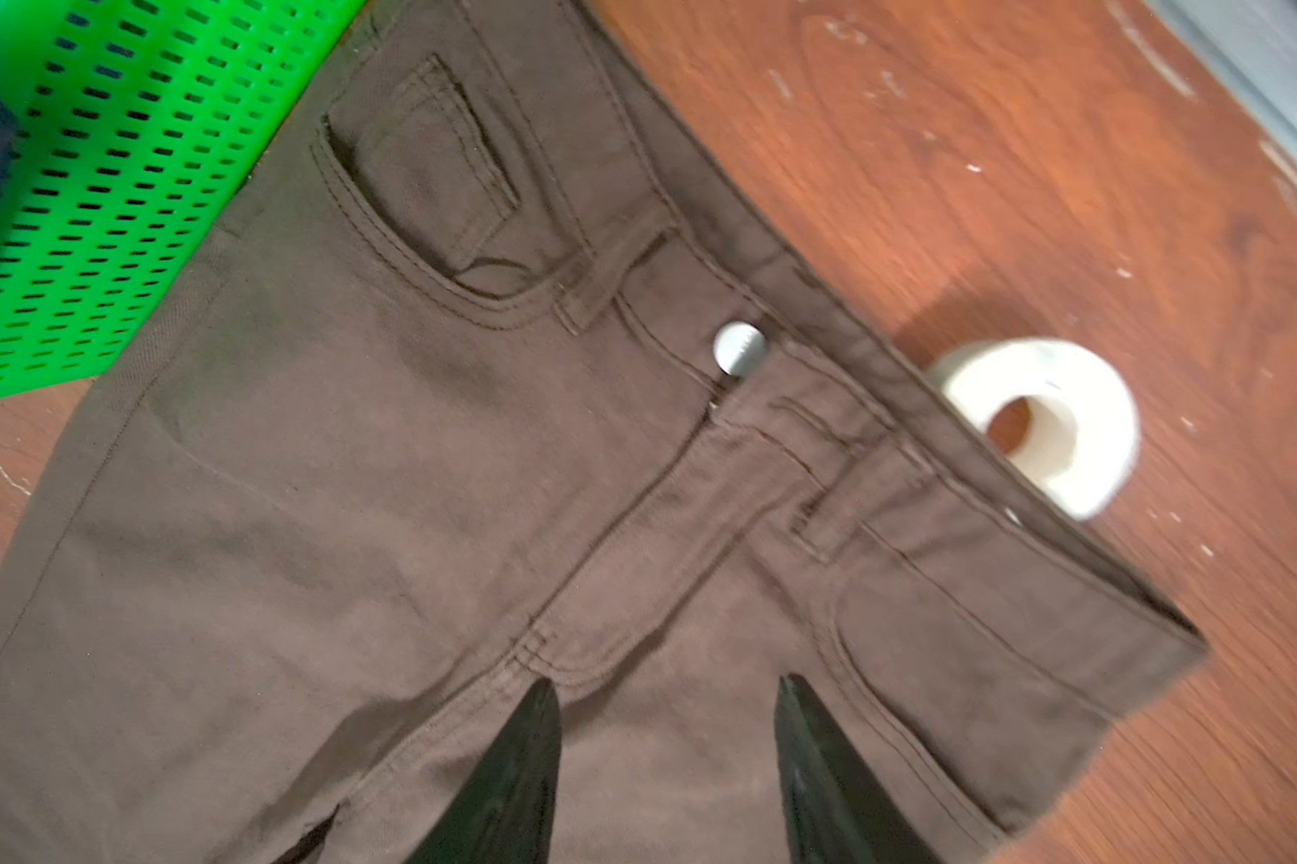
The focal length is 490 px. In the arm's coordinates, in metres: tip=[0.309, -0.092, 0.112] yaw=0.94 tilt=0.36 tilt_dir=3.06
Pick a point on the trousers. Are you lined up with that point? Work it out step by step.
Trousers: at (422, 474)
Spot straight below the gripper: (731, 535)
Gap right in the picture ≈ -0.133 m
Gap up in the picture ≈ 0.014 m
Picture right, in the arm's axes = (cos(yaw), sin(yaw)) = (cos(0.94), sin(0.94)) = (0.590, 0.808)
Picture up, in the arm's axes = (-sin(yaw), cos(yaw)) = (-0.808, 0.590)
Move = gap right · picture right + gap up · picture up = -0.133 · (0.590, 0.808) + 0.014 · (-0.808, 0.590) = (-0.090, -0.099) m
Target = tip + move = (0.309, -0.092) + (-0.090, -0.099) = (0.219, -0.191) m
Length of the move = √((-0.090)² + (-0.099)²) = 0.134 m
Lined up (within 0.02 m)? 0.134 ≥ 0.02, so no
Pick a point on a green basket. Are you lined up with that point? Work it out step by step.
Green basket: at (150, 92)
Spot straight below the gripper: (731, 535)
Gap right in the picture ≈ -0.184 m
Gap up in the picture ≈ 0.140 m
Picture right, in the arm's axes = (cos(yaw), sin(yaw)) = (cos(0.94), sin(0.94)) = (0.590, 0.808)
Picture up, in the arm's axes = (-sin(yaw), cos(yaw)) = (-0.808, 0.590)
Move = gap right · picture right + gap up · picture up = -0.184 · (0.590, 0.808) + 0.140 · (-0.808, 0.590) = (-0.222, -0.066) m
Target = tip + move = (0.309, -0.092) + (-0.222, -0.066) = (0.087, -0.158) m
Length of the move = √((-0.222)² + (-0.066)²) = 0.232 m
Lined up (within 0.02 m)? 0.232 ≥ 0.02, so no
